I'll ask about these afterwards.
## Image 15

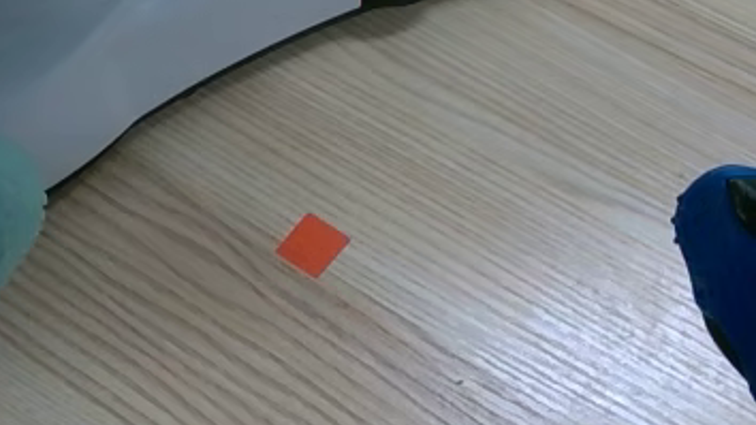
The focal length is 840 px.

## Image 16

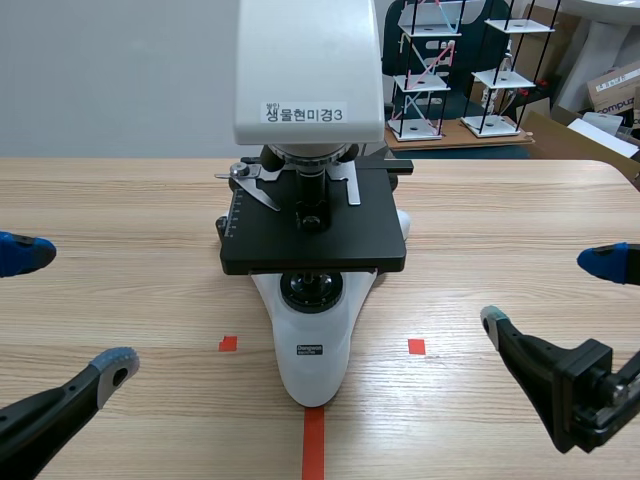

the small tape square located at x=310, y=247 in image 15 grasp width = 1.9 cm
